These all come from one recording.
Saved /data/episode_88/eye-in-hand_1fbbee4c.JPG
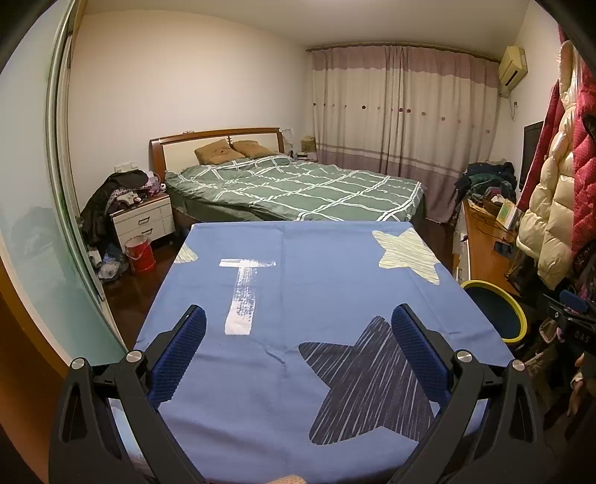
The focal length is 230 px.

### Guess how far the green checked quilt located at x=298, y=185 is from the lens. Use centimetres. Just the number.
175

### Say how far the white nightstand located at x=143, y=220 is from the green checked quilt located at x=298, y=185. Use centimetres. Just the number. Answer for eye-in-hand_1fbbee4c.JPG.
136

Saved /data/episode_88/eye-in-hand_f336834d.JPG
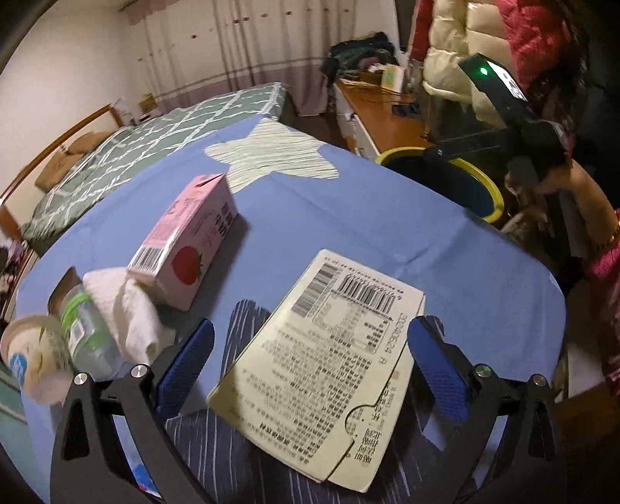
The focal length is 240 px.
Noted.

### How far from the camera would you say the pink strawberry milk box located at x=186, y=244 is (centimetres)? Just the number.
16

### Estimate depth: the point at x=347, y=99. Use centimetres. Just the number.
121

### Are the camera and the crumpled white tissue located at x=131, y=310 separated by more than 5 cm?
Yes

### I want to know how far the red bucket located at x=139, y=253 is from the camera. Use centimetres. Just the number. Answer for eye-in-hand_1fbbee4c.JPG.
153

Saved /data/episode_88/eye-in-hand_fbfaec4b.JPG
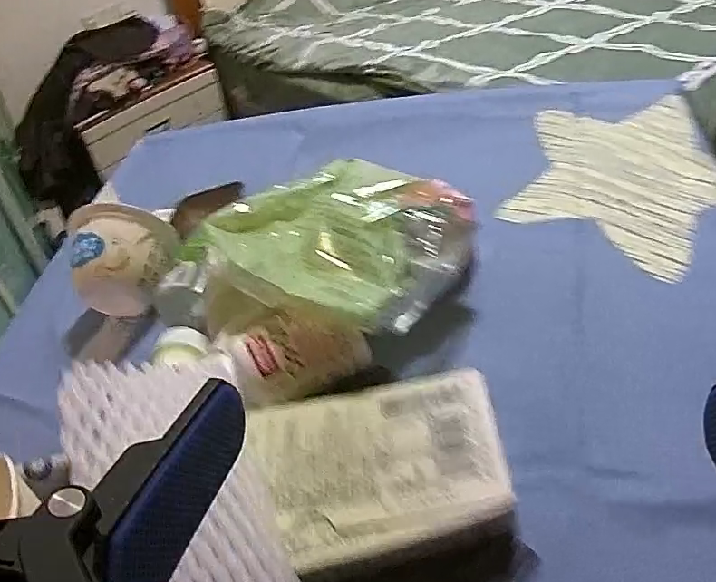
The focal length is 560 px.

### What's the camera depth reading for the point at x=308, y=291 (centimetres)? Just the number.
28

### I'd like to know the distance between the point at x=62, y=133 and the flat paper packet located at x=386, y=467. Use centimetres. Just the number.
215

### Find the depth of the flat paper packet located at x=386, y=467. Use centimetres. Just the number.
23

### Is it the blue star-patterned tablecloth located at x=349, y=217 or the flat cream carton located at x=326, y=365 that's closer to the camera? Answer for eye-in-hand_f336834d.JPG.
flat cream carton

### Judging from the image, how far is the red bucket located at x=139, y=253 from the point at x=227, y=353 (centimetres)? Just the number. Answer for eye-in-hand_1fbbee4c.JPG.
172

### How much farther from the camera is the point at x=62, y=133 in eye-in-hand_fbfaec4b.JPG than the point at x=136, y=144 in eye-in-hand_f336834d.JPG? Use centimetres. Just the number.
64

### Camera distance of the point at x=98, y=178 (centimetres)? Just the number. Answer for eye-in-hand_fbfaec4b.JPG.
198

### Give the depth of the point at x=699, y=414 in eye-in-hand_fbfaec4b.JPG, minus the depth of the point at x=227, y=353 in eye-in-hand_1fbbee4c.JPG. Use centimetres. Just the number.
-5

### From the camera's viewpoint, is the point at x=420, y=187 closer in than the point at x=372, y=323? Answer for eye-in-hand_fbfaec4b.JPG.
No

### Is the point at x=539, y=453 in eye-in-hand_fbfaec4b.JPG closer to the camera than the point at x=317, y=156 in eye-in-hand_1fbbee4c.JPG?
Yes

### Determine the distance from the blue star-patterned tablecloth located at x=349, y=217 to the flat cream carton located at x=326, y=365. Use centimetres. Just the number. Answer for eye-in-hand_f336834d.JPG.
15

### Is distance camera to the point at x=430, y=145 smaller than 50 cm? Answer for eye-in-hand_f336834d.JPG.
No

